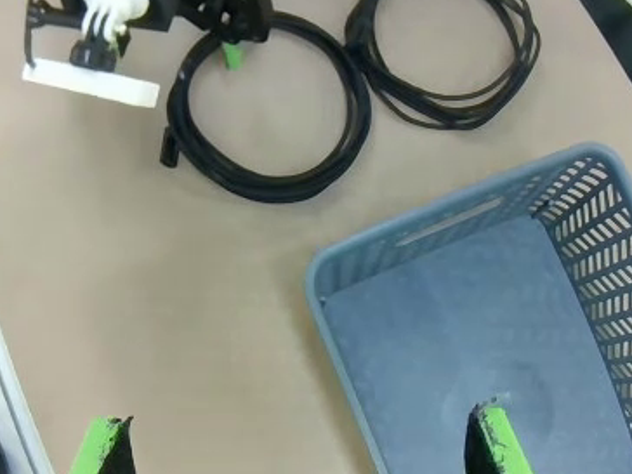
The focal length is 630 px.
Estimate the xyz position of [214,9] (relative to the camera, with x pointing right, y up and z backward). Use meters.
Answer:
(-0.067, 0.152, -0.397)

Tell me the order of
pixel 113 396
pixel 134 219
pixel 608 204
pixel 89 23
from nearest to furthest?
pixel 89 23, pixel 608 204, pixel 113 396, pixel 134 219

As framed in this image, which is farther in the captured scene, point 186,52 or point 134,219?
point 186,52

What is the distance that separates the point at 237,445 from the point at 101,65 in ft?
0.954

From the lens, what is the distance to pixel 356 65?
1.707 feet

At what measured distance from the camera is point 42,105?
1.665ft

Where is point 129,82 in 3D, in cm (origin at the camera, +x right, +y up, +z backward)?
(-9.8, 8.2, -31.5)

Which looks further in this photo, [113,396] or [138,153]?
[138,153]

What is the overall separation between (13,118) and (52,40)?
0.082 m

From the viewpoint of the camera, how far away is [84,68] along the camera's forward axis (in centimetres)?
31.1

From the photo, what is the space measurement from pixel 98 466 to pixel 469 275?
407 mm

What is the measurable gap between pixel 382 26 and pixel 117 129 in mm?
248

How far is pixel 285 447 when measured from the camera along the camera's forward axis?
0.454 metres

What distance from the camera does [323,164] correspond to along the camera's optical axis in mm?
490

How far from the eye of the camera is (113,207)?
490mm

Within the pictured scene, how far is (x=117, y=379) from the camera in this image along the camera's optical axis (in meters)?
0.460

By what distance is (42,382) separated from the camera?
456 millimetres

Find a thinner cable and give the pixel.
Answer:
[434, 111]

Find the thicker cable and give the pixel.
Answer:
(259, 183)
